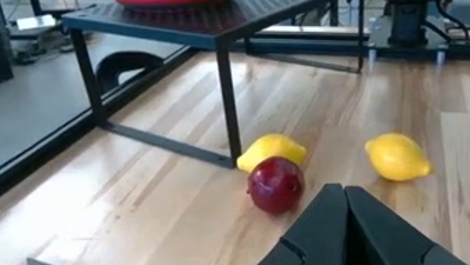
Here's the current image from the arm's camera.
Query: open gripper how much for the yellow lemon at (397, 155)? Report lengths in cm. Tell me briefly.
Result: Probably around 4.7 centimeters.
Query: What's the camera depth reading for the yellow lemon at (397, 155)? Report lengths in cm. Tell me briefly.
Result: Close to 40.9 centimeters.
